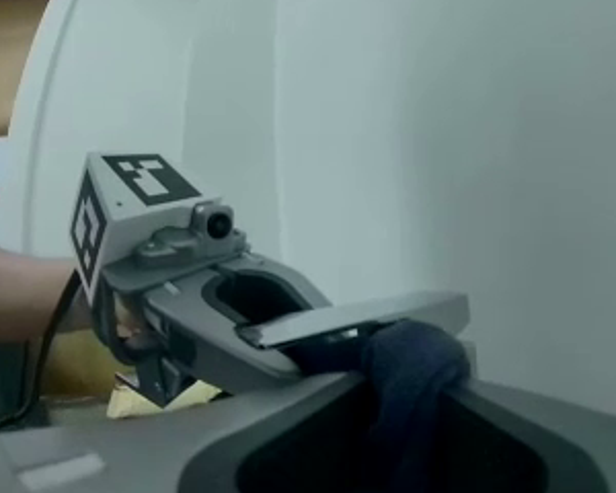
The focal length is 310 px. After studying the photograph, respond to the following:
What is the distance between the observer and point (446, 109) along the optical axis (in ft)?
0.623

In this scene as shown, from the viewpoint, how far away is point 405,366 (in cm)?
9.5

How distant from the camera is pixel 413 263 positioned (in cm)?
23.9

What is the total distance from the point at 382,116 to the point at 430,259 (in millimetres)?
145

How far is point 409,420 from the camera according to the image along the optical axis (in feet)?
0.306

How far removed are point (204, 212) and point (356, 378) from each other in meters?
0.145

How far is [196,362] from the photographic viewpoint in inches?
6.02

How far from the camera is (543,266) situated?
13.0cm

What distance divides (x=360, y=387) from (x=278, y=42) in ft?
2.649

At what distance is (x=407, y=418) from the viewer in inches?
3.68

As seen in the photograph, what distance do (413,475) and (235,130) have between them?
0.697m

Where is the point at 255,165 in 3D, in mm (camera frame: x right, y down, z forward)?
(-117, -174, 678)

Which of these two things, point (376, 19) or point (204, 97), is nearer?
point (376, 19)

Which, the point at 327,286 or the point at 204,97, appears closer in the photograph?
the point at 327,286

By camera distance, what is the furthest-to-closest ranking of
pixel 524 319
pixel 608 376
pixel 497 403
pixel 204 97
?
pixel 204 97 → pixel 524 319 → pixel 608 376 → pixel 497 403

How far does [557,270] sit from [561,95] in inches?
3.56

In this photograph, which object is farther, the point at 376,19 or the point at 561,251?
the point at 376,19

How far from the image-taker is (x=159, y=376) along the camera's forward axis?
0.655ft

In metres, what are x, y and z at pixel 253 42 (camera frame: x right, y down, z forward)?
(-0.157, -0.496, 0.699)

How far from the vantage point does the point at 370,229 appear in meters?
0.304

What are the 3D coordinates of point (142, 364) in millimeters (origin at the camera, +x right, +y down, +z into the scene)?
(-109, 75, 196)

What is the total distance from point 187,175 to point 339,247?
0.205 meters

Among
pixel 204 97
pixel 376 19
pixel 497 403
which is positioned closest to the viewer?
pixel 497 403
